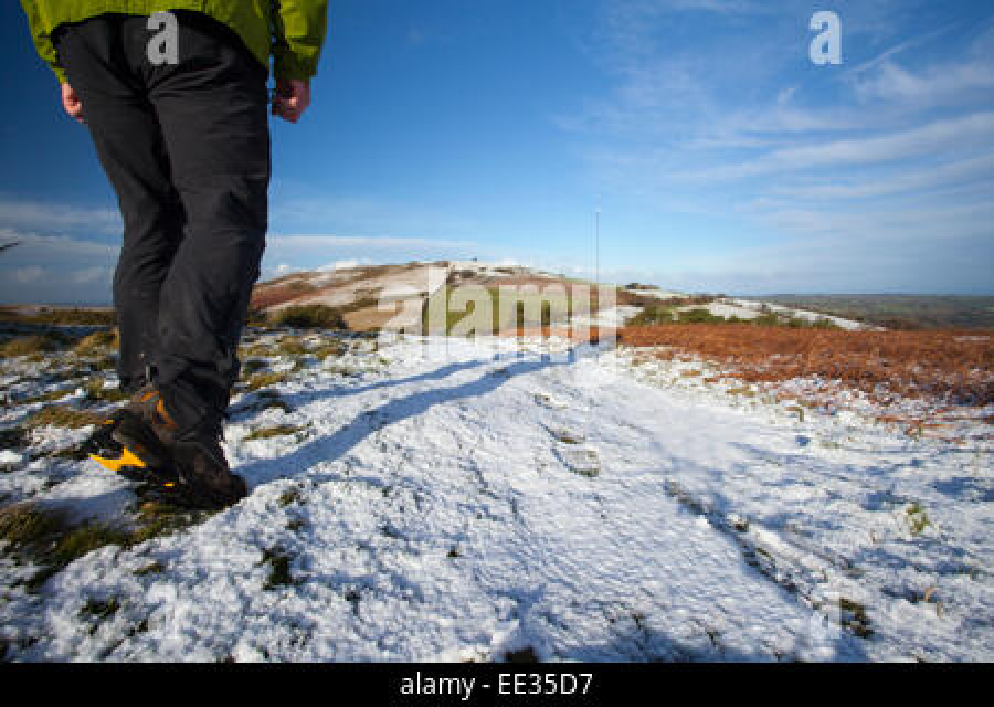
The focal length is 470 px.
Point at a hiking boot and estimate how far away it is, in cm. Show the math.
Position in the image: (131, 449)
Endpoints: (98, 429), (175, 478)
Size in the image = √((175 - 98)² + (478 - 429)²) = 91 px
Actual size ≈ 18.3 cm
Distance = focal length × actual size / size in the image = 470 × 18.3 / 91 = 94.5 cm
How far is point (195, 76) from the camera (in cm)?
92.8
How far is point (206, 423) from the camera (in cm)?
93.8
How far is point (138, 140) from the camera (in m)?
1.006
